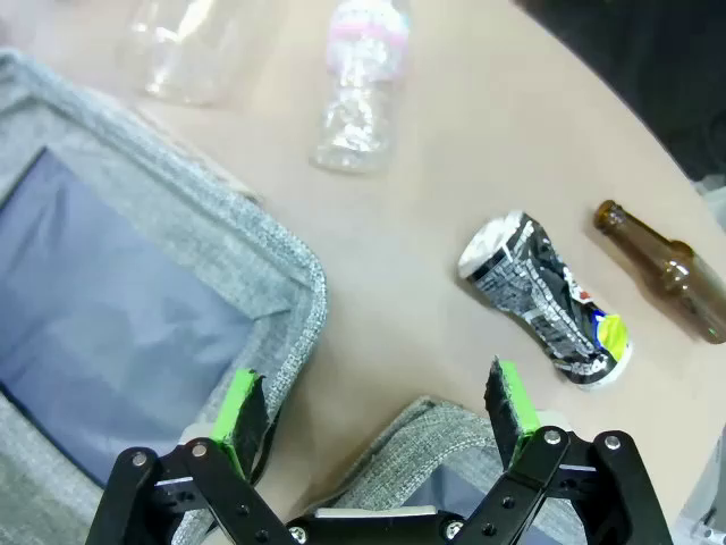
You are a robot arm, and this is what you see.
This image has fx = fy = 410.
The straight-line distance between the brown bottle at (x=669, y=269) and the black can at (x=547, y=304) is 5.1 inches.
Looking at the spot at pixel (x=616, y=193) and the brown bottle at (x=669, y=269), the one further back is the spot at pixel (x=616, y=193).
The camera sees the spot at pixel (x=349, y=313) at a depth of 10.3 inches.
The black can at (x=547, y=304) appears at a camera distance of 9.2 inches.
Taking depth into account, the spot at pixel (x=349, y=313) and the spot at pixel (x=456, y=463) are 4.9 inches apart.
